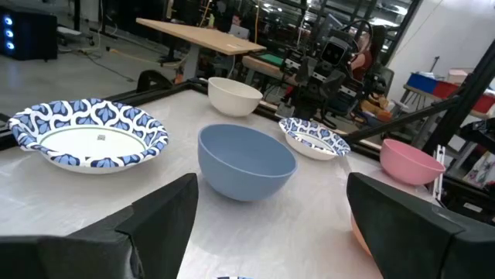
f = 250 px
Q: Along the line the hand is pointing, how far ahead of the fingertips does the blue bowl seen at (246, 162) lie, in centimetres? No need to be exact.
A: 30 centimetres
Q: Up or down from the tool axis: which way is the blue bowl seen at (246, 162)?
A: down
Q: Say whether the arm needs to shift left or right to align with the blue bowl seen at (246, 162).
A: left
